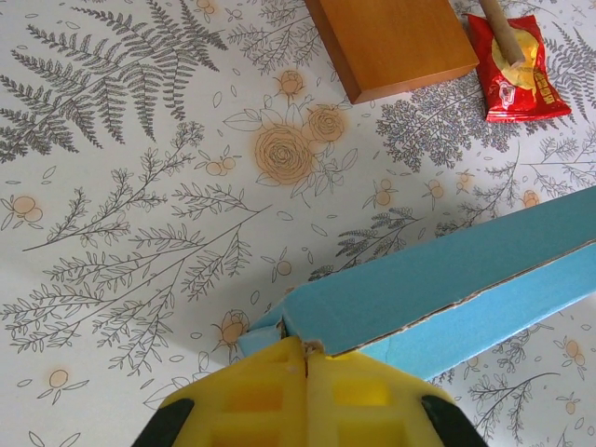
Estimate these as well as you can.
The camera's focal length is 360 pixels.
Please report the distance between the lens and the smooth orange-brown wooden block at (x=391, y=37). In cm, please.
~27.7 cm.

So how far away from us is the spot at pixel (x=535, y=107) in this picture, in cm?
~31.7 cm.

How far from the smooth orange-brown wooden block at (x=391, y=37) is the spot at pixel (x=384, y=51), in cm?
~1.6 cm.

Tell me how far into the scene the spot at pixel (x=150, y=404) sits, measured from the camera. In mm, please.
~192 mm.

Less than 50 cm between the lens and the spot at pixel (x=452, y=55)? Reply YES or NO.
YES.

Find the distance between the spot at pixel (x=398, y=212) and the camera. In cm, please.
~26.3 cm.

